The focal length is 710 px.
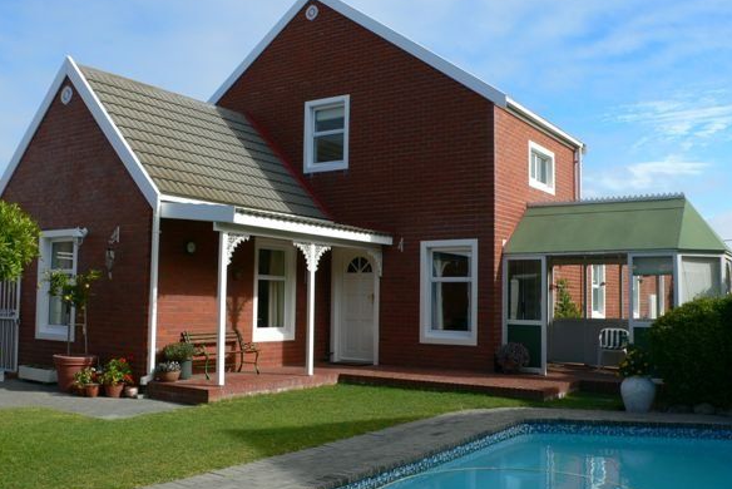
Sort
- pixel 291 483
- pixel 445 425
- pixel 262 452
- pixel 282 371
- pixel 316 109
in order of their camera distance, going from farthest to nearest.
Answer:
pixel 316 109 → pixel 282 371 → pixel 445 425 → pixel 262 452 → pixel 291 483

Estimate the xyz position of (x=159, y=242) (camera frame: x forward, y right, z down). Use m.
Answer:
(11.93, -3.45, -0.03)

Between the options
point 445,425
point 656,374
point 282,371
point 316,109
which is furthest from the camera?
point 316,109

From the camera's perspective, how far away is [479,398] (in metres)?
11.6

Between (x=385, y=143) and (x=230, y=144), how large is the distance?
11.2ft

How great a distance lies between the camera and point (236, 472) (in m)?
6.74

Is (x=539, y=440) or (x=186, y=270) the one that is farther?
(x=186, y=270)

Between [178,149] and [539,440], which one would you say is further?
[178,149]

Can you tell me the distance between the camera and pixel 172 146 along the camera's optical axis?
537 inches

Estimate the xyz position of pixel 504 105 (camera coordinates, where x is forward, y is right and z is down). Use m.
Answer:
(14.33, 2.79, -2.79)

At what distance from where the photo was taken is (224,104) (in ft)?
60.2

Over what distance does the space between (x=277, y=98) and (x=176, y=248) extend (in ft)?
20.9

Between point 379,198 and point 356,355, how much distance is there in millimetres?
3521

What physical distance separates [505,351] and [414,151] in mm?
4602

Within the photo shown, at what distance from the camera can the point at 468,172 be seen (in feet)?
47.2

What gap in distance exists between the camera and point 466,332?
14.2 meters

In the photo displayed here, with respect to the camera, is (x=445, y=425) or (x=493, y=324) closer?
(x=445, y=425)

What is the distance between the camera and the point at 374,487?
688cm

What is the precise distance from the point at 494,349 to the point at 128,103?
337 inches

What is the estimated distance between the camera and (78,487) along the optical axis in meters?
6.09

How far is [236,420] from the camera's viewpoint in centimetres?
938

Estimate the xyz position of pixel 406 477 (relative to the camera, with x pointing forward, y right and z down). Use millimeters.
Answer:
(7346, 423, 2409)

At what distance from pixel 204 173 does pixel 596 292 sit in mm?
11607
